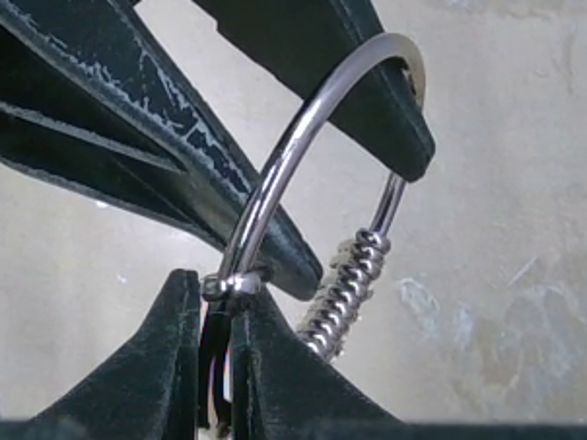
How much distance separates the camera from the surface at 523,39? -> 401 millimetres
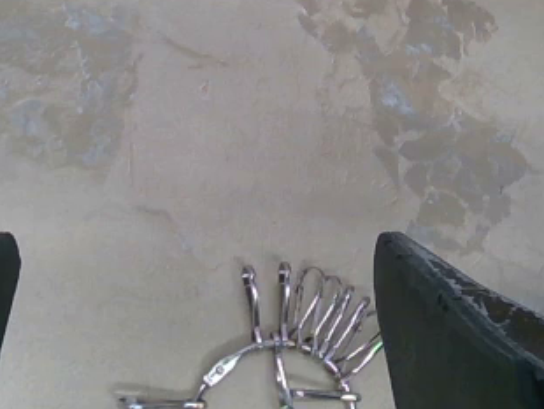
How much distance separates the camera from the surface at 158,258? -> 308 millimetres
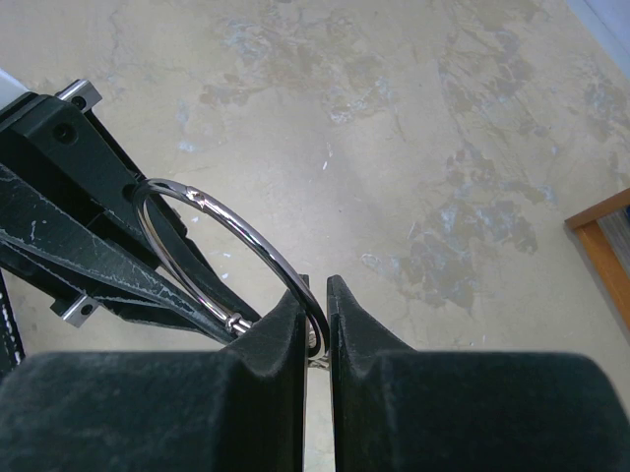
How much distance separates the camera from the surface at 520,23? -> 427 millimetres
